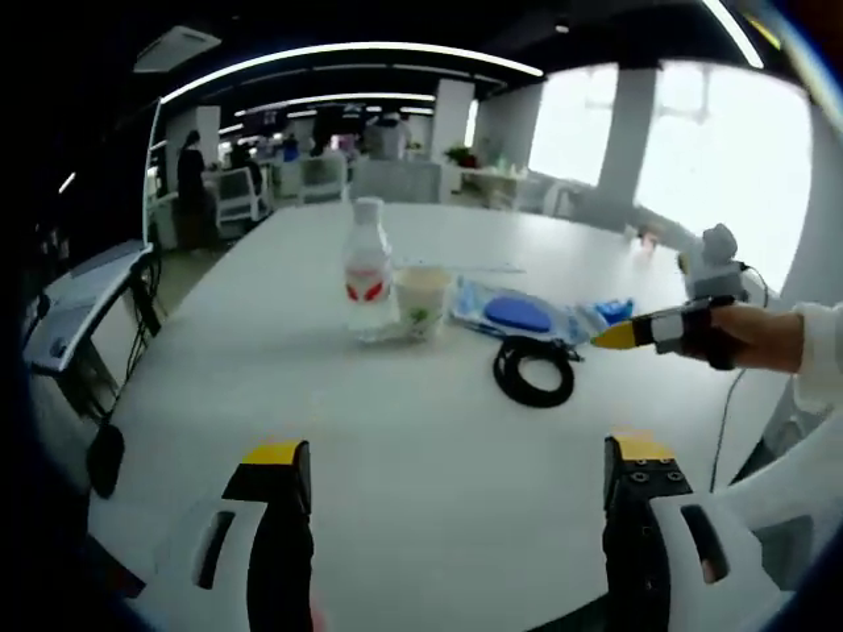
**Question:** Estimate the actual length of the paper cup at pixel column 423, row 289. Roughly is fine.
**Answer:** 9 centimeters

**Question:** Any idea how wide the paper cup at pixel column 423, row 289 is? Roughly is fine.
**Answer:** 6 centimeters

